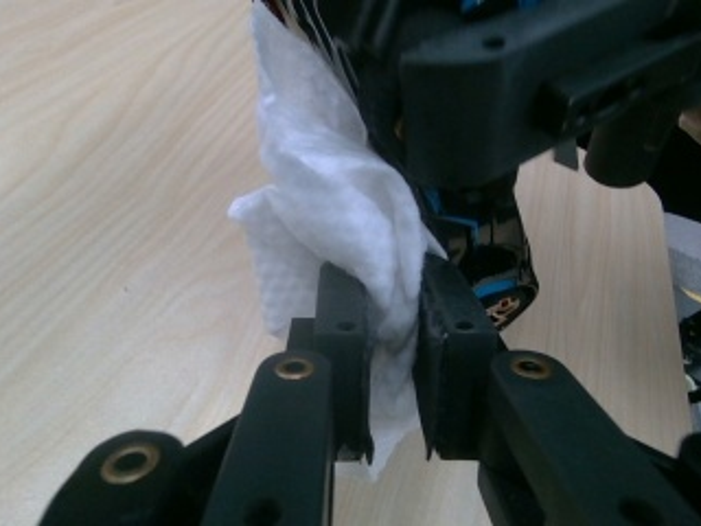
[request] Which one is closer to the lens, the crumpled white wipe at x=336, y=207 or the spot at x=193, y=294, in this image?
[reply] The crumpled white wipe at x=336, y=207
[request] Which one is closer to the lens, the spot at x=40, y=165 or the spot at x=566, y=23, in this image?
[reply] The spot at x=566, y=23
[request] Which one is closer to the lens, the spot at x=360, y=327 or the spot at x=121, y=307, in this image?
[reply] The spot at x=360, y=327
[request] Which one is closer to the lens, the spot at x=355, y=450 or the spot at x=44, y=200, in this image?
[reply] The spot at x=355, y=450
[request] Distance from the crumpled white wipe at x=336, y=207 to the spot at x=44, y=200?
[reply] 7.5 inches
[request] how far the spot at x=355, y=450 from the spot at x=193, y=294
[reply] 5.9 inches
[request] how far the spot at x=40, y=165 from the spot at x=566, y=23
[reply] 9.6 inches
